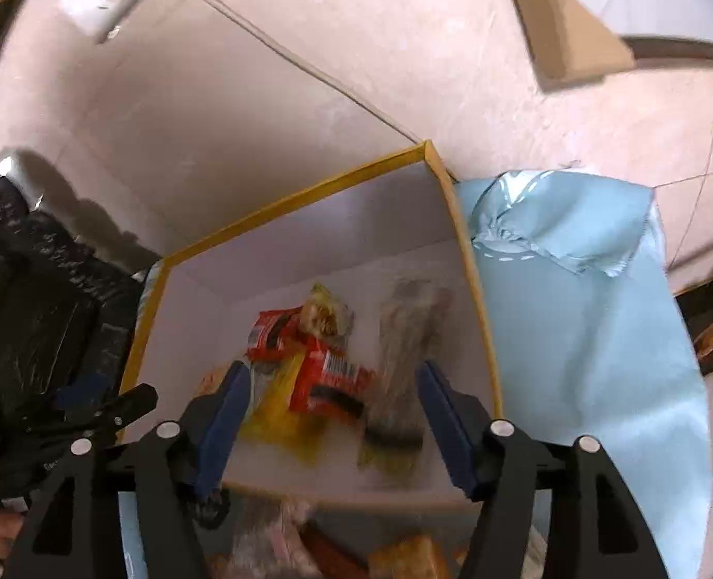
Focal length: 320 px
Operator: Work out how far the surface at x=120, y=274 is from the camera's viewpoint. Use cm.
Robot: The surface at x=120, y=274 sits 36.0 cm from the camera.
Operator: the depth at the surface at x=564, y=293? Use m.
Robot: From where the picture was taken, the surface at x=564, y=293 is about 0.226 m away.
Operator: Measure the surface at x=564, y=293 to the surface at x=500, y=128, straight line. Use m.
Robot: The surface at x=564, y=293 and the surface at x=500, y=128 are 0.167 m apart.
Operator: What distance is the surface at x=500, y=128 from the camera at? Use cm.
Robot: From the lens, the surface at x=500, y=128 is about 26.3 cm away.
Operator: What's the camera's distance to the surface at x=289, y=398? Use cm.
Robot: The distance from the camera to the surface at x=289, y=398 is 23.8 cm.
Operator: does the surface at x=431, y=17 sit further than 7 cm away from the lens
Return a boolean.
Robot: true
